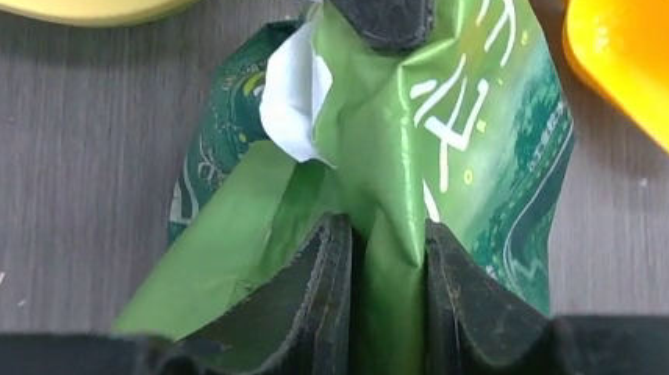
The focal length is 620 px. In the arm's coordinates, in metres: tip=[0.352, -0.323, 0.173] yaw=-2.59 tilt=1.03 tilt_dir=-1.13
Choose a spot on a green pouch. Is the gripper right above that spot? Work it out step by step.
Green pouch: at (452, 130)
Going straight down, the gripper lands at: (386, 231)
Gap right in the picture ≈ 0.014 m
Gap up in the picture ≈ 0.023 m
Picture right, in the arm's axes = (cos(yaw), sin(yaw)) = (cos(-2.59), sin(-2.59)) = (-0.852, -0.524)
Picture up, in the arm's axes = (-sin(yaw), cos(yaw)) = (0.524, -0.852)
Move = gap right · picture right + gap up · picture up = 0.014 · (-0.852, -0.524) + 0.023 · (0.524, -0.852) = (0.000, -0.027) m
Goal = tip + move = (0.352, -0.323) + (0.000, -0.027) = (0.352, -0.350) m
Length of the move = √(0.000² + (-0.027)²) = 0.027 m
Lined up (within 0.02 m)? 0.027 ≥ 0.02, so no
